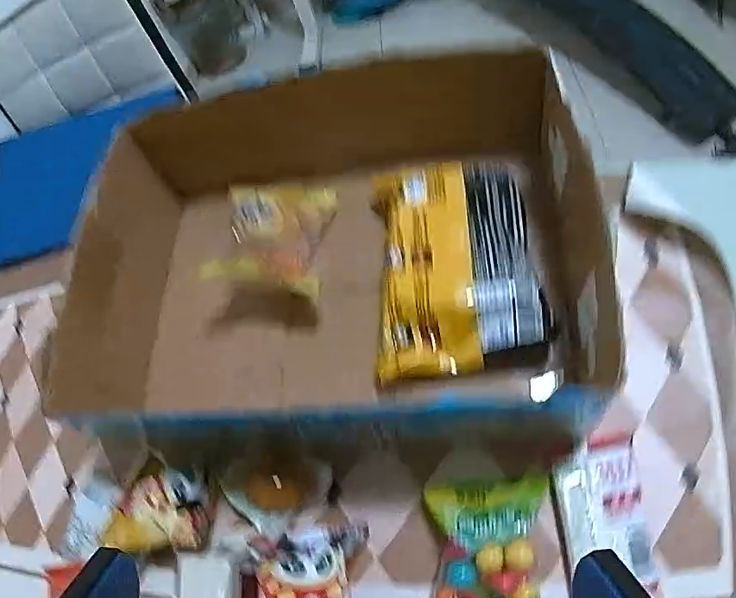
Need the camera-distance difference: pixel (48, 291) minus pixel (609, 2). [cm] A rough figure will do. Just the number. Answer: -88
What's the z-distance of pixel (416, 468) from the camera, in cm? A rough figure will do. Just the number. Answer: 35
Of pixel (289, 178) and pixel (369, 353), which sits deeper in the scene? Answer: pixel (289, 178)
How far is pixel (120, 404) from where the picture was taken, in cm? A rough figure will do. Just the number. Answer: 38
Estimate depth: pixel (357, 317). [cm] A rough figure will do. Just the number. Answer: 40
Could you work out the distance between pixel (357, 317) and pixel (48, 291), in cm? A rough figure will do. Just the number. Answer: 37
